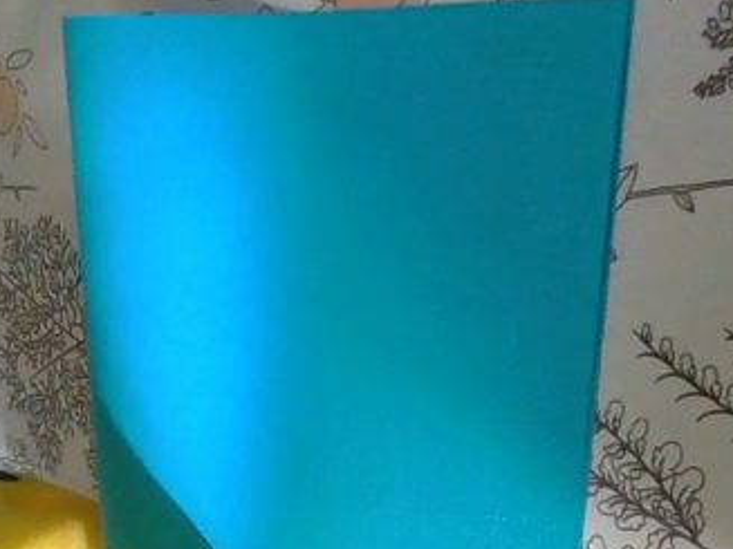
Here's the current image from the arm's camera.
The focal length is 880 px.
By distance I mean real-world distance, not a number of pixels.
The straight-line distance between the spot at pixel (586, 422) and the spot at pixel (368, 431) is thirty-four millimetres.
Measured point to point, the spot at pixel (388, 422) and the spot at pixel (182, 50) are sixty-three millimetres apart.
From the camera's viewpoint, the closer of the spot at pixel (32, 258) and the spot at pixel (388, 422) is the spot at pixel (388, 422).
Looking at the spot at pixel (182, 50) and the spot at pixel (590, 482), the one further back is the spot at pixel (182, 50).
The spot at pixel (368, 431) appears at a camera distance of one hundred twenty-eight millimetres.
The spot at pixel (279, 34) has a depth from the camera of one hundred twenty-six millimetres.
